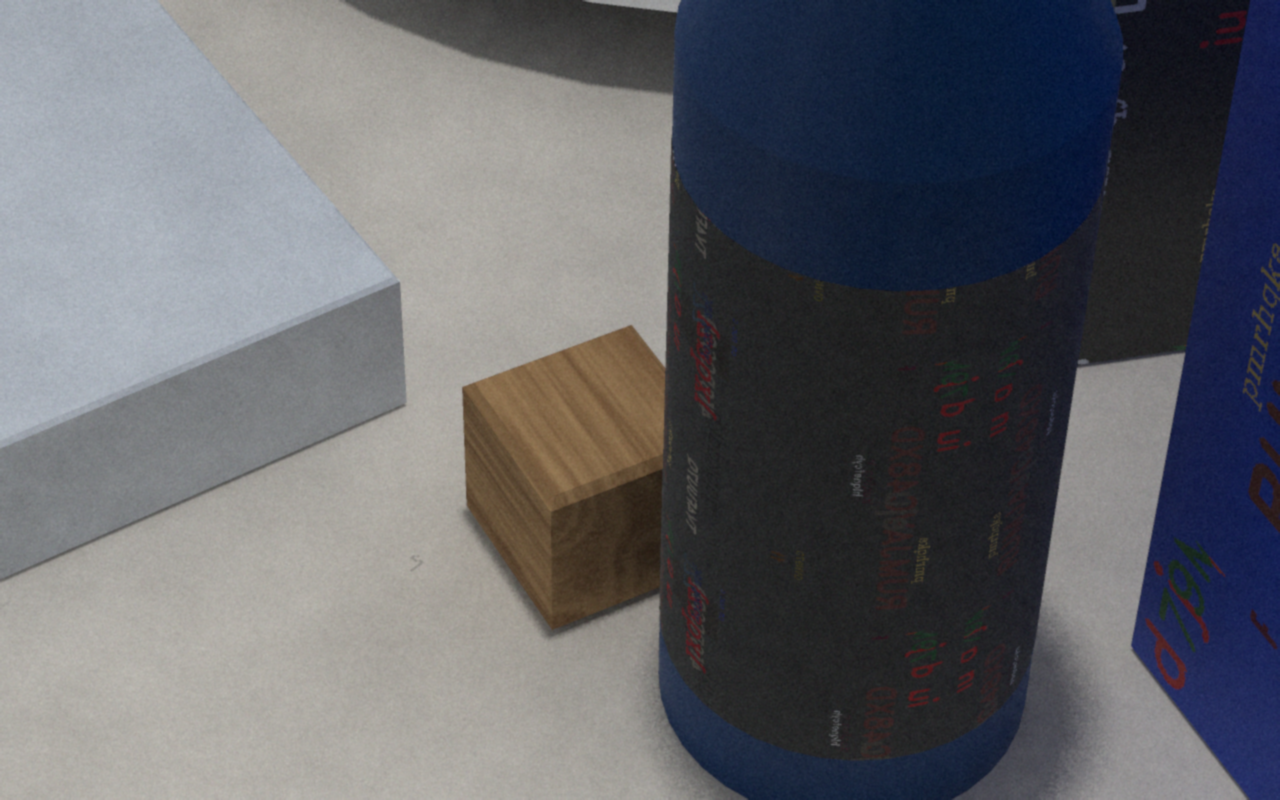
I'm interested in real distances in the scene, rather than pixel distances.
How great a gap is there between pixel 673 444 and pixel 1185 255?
0.402 ft

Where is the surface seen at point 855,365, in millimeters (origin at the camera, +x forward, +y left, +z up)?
(408, -27, 4)

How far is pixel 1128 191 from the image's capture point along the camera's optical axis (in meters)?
0.52

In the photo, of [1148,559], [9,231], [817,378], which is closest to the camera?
[817,378]

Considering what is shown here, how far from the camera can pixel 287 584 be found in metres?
0.51

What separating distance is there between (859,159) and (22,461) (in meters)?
0.17

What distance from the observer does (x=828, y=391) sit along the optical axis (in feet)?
1.35

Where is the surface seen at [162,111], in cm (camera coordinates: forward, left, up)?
(54.3, 8.1, 4.9)

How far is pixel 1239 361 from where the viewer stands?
17.36 inches

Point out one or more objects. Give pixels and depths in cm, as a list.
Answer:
- block (572, 472): 48.4 cm

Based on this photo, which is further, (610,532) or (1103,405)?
(1103,405)

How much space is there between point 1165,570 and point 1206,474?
2.6 cm

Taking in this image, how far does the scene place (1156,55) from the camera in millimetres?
497

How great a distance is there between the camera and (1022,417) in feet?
1.39

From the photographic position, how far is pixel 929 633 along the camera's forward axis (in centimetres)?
44.7

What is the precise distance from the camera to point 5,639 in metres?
0.50

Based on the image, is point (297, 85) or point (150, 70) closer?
point (150, 70)

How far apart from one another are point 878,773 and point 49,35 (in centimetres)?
20.2
